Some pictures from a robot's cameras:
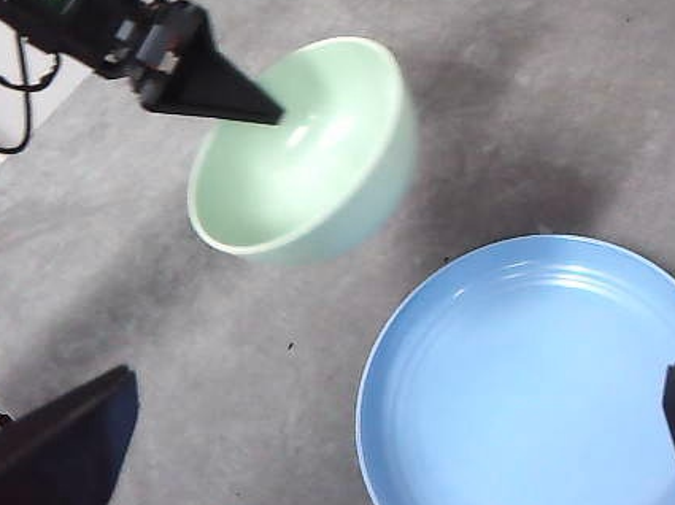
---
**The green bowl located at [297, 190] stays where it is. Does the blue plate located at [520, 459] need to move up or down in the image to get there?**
Up.

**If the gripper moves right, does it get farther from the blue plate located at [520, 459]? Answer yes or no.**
No.

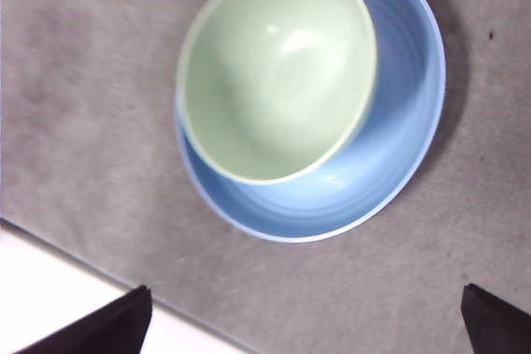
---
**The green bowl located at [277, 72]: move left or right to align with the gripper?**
Right.

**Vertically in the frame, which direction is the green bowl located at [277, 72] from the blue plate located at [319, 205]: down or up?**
Up.

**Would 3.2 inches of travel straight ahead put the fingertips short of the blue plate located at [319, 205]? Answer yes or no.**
Yes.

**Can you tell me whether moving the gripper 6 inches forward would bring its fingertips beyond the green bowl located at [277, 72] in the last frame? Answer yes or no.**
No.

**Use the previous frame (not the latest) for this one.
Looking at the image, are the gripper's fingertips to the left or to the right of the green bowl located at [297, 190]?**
Right.

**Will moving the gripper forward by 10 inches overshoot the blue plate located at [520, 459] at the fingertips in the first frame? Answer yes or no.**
Yes.

